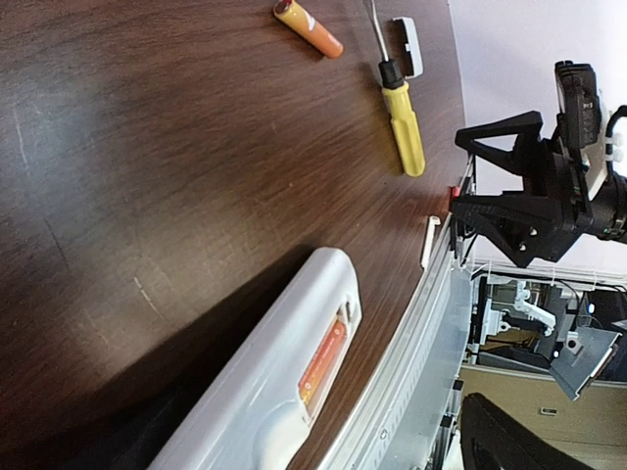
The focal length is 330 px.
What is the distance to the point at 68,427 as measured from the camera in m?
0.06

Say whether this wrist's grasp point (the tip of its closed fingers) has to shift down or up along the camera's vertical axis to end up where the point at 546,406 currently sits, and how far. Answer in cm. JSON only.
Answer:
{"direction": "down", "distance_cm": 127.7}

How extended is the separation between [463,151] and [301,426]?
590mm

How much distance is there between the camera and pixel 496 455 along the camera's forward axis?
6.7 centimetres

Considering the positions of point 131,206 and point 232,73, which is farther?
point 232,73

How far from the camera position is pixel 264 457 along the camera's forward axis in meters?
0.09

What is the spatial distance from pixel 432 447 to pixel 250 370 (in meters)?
0.72

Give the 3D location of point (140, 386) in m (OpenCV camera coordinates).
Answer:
(-0.054, 0.042, 0.082)

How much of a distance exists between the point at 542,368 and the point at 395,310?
302.3 centimetres

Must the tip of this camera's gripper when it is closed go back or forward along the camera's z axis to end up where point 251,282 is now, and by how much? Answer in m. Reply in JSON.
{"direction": "forward", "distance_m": 0.029}

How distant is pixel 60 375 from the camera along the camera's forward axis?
60 millimetres

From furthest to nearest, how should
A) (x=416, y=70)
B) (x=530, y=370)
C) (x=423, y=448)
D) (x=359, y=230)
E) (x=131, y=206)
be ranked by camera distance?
(x=530, y=370)
(x=423, y=448)
(x=416, y=70)
(x=359, y=230)
(x=131, y=206)

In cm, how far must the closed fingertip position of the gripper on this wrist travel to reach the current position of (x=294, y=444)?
2.1

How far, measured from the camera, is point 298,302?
0.12 metres

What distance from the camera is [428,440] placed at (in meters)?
0.54

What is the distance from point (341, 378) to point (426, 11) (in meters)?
0.42

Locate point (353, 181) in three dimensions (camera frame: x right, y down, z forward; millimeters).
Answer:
(17, -36, 186)

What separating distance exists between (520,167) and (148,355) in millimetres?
311

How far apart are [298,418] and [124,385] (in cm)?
5.8

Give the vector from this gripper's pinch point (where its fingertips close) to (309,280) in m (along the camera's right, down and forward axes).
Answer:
(-0.006, -0.039, 0.033)

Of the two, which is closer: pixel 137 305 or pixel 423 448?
pixel 137 305

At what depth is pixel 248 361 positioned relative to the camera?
9.3 centimetres

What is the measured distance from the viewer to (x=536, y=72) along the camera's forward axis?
499 millimetres

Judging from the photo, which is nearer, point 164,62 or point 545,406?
point 164,62

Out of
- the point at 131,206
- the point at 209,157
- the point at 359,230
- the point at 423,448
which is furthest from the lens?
the point at 423,448

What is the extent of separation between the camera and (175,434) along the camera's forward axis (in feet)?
0.24

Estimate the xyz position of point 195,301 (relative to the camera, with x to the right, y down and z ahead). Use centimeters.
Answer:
(-4.1, 1.8, 9.9)
